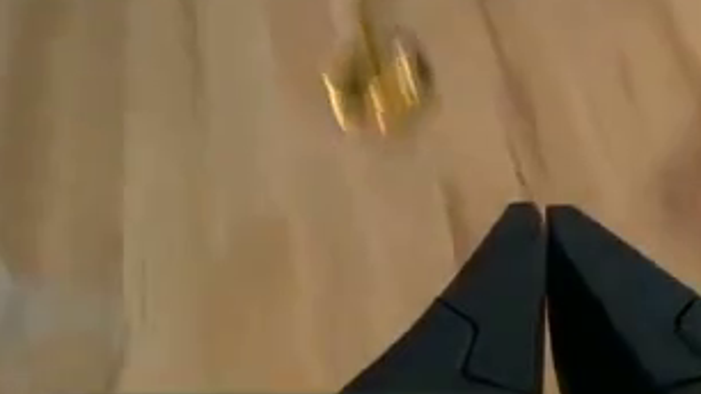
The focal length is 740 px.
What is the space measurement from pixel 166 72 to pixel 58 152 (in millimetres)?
78

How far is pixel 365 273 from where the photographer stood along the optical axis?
1.338 ft

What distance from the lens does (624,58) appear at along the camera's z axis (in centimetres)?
44.2

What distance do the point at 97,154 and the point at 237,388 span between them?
0.571 feet

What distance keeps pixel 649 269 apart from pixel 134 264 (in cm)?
38.7

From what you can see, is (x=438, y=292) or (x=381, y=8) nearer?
(x=438, y=292)

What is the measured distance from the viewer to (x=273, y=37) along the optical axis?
49.8cm

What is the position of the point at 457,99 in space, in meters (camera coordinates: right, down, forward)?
(0.065, -0.059, 0.450)

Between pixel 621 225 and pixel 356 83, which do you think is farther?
pixel 356 83

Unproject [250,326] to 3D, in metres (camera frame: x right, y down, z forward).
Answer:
(-0.049, 0.065, 0.407)

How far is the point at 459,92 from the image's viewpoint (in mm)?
452

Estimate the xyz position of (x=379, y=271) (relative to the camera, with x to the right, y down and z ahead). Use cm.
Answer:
(1.7, 3.9, 40.7)

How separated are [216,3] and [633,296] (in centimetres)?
48.5

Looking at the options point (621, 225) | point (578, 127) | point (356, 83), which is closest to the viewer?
point (621, 225)

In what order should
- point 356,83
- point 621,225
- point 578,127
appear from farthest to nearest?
point 356,83 → point 578,127 → point 621,225

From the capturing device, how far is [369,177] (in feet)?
1.427

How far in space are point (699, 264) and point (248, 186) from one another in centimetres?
25.5

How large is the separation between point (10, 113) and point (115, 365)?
0.620 ft

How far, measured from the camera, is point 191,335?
410 mm

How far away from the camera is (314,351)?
39.3cm

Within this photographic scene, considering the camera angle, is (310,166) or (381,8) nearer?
(310,166)

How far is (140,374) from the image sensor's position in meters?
0.406

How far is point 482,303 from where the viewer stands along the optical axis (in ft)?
0.243
